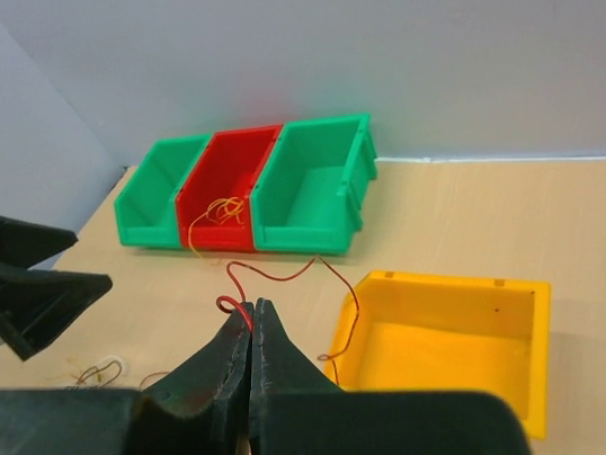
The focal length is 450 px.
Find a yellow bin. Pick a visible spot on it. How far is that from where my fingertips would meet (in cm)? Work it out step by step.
Where the fingertips would meet: pixel (255, 312), depth ≈ 14.9 cm
Yellow bin: pixel (433, 332), depth ≈ 41.9 cm
Forward = object depth - fingertip depth = 41.9 - 14.9 = 27.0 cm
Right of the fingertips ≈ 15.8 cm
Down from the fingertips ≈ 5.5 cm
Distance = √(forward² + right² + down²) = √(27.0² + 15.8² + 5.5²) = 31.8 cm
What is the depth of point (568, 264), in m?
0.41
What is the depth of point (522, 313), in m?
0.36
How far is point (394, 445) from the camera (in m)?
0.03
